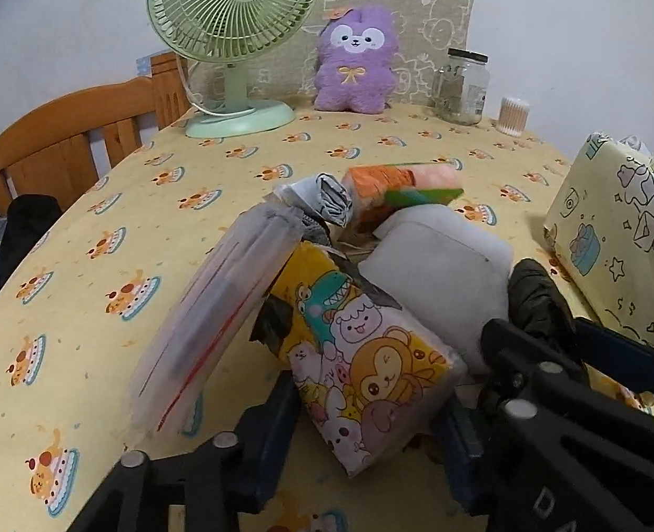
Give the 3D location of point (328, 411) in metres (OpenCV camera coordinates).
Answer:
(0.000, 0.046, 0.095)

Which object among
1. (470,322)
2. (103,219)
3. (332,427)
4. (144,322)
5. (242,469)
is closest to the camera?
(242,469)

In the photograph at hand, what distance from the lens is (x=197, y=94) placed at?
57.7 cm

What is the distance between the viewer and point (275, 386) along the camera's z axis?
0.333 feet

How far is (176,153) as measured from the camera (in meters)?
0.365

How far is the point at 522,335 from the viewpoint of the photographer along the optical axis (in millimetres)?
92

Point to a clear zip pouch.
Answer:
(210, 317)

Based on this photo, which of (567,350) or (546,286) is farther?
(546,286)

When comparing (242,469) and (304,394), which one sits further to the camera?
(304,394)

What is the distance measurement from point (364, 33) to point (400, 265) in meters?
0.505

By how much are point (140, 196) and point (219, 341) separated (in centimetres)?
24.1

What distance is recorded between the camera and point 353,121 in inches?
17.97

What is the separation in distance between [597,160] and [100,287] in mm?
331

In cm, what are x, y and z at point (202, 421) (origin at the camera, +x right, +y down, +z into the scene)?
(-5.2, 6.2, 11.5)

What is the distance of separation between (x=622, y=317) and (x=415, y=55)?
0.601m

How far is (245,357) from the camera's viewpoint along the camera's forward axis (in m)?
0.140

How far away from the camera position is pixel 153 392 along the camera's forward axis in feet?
0.323

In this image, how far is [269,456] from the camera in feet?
0.234

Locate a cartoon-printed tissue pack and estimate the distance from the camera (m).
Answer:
[373,370], 0.088 m
